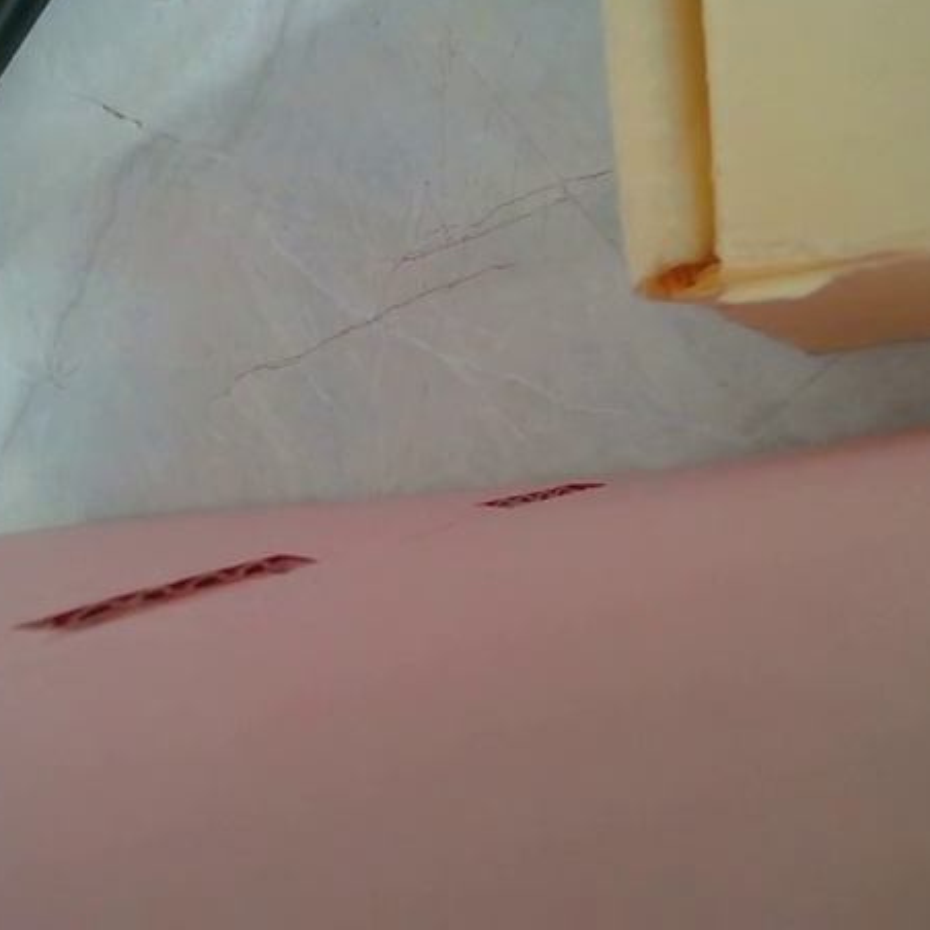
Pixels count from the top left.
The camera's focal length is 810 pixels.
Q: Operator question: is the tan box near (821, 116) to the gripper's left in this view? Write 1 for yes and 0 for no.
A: 0
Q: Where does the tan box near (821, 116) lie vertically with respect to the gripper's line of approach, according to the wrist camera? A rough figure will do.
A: up: 7 centimeters
